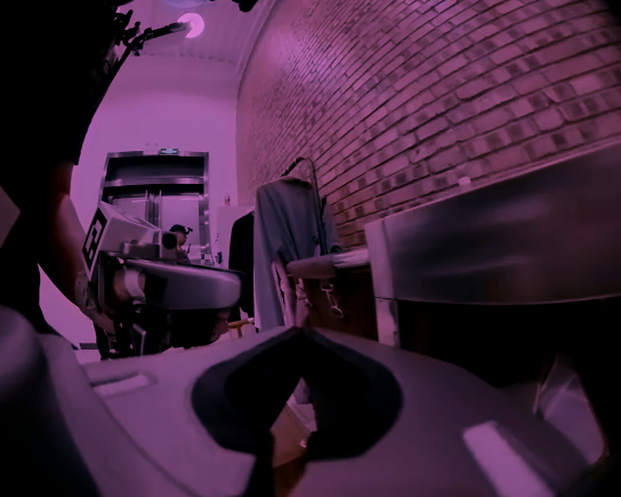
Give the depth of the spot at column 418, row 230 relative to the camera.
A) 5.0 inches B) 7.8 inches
A

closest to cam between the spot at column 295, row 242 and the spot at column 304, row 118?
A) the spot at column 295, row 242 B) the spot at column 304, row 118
A

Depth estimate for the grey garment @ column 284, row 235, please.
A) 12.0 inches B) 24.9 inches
B

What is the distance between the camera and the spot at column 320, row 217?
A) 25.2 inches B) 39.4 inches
A

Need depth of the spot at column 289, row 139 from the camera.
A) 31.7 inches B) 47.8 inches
B

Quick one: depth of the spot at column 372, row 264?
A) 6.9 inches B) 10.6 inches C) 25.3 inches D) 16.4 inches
A

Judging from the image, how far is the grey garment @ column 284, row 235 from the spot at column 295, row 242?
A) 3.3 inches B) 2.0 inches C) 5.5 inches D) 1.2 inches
B

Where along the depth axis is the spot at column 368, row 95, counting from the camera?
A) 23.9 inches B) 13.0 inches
A

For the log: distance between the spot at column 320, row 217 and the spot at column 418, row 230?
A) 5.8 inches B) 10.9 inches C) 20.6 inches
C

